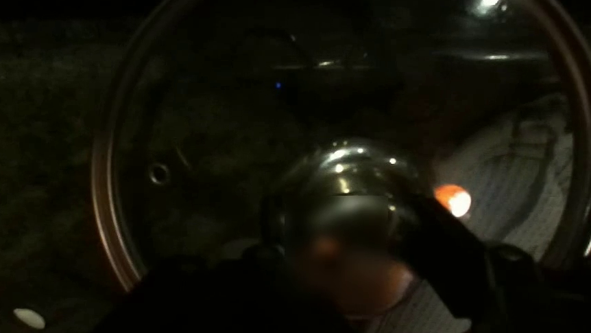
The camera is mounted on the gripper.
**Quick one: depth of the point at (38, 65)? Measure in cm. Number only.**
21.0

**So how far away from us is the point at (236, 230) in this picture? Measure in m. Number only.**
0.242

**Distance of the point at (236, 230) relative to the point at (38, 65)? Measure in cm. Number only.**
11.5

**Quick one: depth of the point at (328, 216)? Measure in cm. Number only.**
14.3

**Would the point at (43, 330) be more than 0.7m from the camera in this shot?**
Nope.

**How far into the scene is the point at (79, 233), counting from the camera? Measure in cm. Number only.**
25.3

